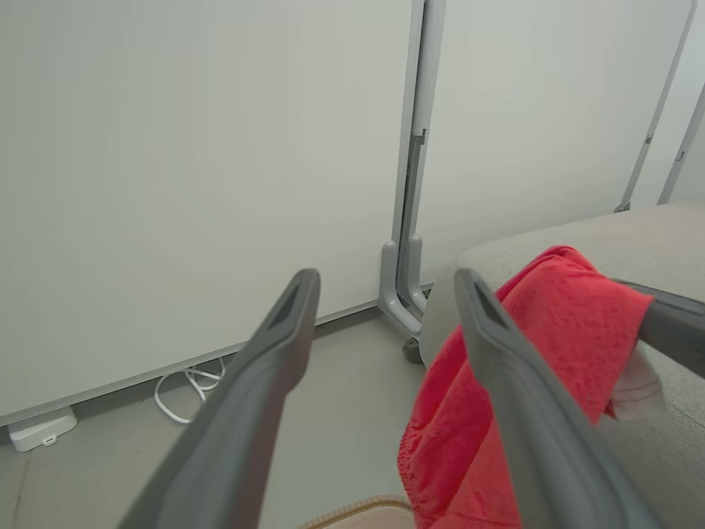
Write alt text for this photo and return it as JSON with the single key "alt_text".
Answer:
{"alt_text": "Wrist-camera view of grey gripper fingers near a red cloth, with pale partition panels and a grey floor behind"}
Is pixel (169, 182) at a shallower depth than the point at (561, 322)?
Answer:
No
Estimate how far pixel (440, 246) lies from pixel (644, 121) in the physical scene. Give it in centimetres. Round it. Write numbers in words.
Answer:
Ninety-seven centimetres
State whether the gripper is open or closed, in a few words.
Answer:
It is open.
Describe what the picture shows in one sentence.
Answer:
Two dark grey gripper fingers reach into a room with white panels on the far side, a red cloth draped at the right beside a light grey padded surface, and a white cable on the floor.
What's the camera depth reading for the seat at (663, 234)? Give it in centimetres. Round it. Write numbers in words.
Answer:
Sixty-one centimetres
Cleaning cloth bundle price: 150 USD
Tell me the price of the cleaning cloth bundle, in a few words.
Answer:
150 USD
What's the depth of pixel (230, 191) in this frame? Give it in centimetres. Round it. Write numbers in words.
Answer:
Sixty-four centimetres
